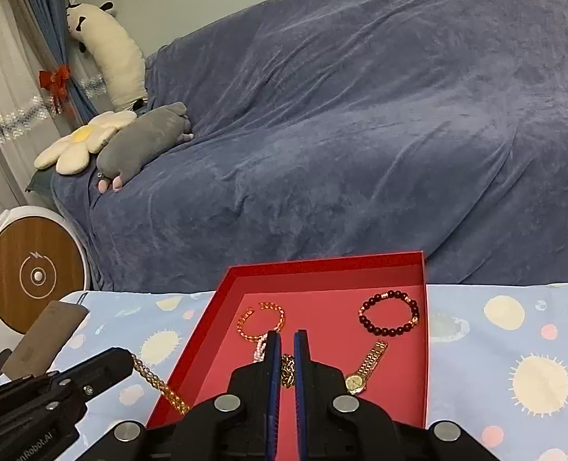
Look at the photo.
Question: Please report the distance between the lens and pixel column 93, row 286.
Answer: 119.7 cm.

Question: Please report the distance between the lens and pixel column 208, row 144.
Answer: 110.8 cm.

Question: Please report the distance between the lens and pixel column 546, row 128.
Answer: 55.9 cm.

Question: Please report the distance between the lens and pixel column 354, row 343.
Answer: 31.4 cm.

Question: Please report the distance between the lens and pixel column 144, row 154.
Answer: 113.7 cm.

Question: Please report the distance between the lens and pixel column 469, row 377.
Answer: 23.8 cm.

